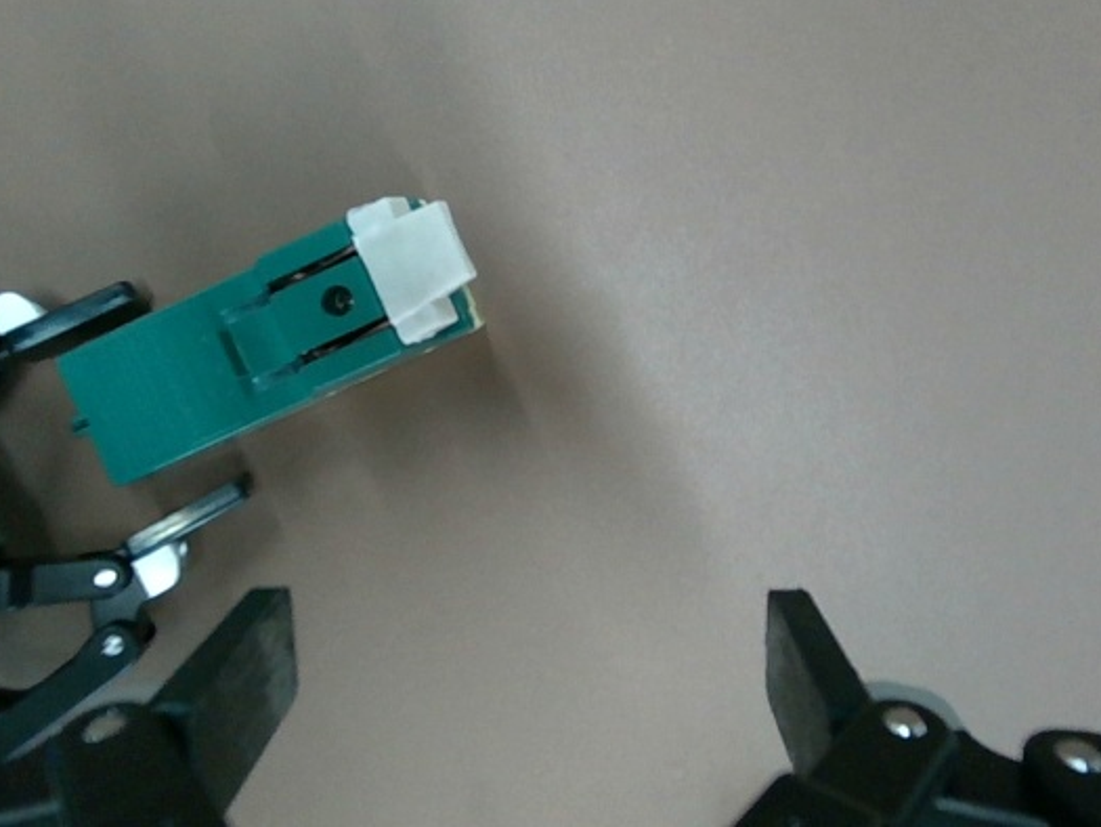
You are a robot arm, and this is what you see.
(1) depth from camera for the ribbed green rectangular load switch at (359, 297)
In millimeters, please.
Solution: ~226 mm
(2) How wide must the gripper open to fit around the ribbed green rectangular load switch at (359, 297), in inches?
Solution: ~1.7 in
